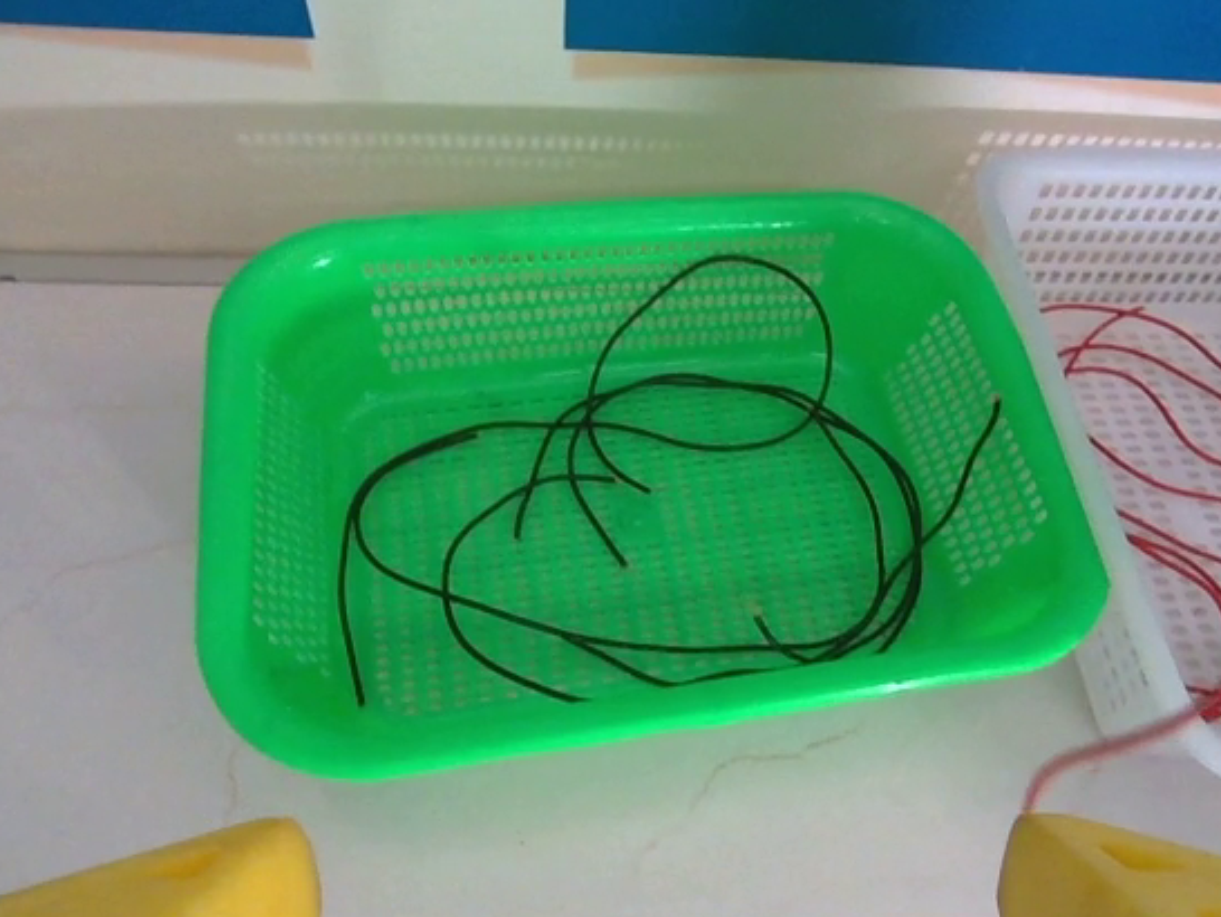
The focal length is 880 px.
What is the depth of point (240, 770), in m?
0.392
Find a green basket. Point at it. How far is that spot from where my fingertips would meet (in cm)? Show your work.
Where the fingertips would meet: at (657, 863), depth: about 9.4 cm
Green basket: at (598, 728), depth: about 31.6 cm
Ahead = object depth - fingertip depth = 31.6 - 9.4 = 22.2 cm
Right of the fingertips: about -1.8 cm
Down from the fingertips: about 3.4 cm
Distance = sqrt(ahead^2 + right^2 + down^2) = sqrt(22.2^2 + (-1.8)^2 + 3.4^2) = 22.5 cm
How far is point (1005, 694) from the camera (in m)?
0.445
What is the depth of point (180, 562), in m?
0.434
